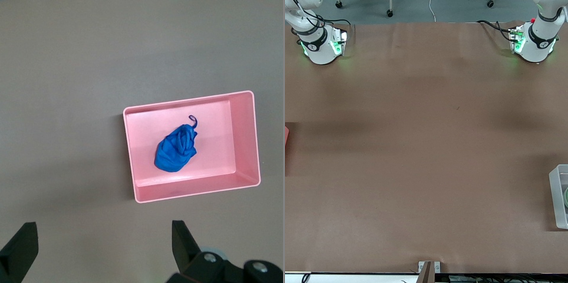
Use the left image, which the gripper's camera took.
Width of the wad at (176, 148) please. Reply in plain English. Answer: The real width of the wad at (176, 148) is roughly 9cm.
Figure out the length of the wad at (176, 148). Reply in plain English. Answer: Based on the photo, the length of the wad at (176, 148) is estimated at 14cm.
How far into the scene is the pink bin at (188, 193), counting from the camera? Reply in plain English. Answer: In this image, the depth of the pink bin at (188, 193) is roughly 59cm.
